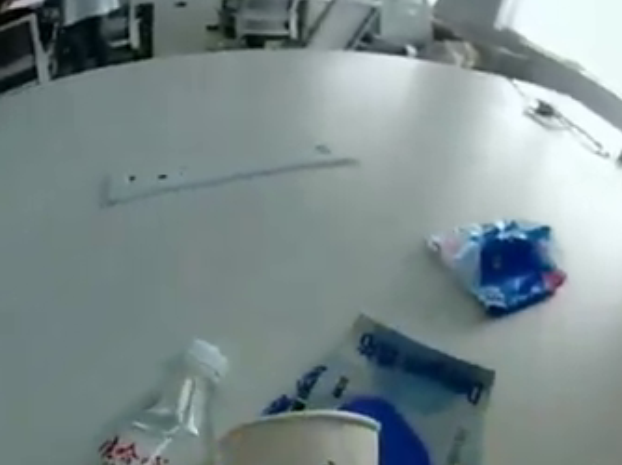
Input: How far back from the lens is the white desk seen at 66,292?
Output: 27.0 cm
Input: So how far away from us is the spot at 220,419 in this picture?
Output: 21.0 cm
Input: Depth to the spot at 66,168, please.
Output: 41.7 cm
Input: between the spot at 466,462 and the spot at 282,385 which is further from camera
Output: The spot at 282,385
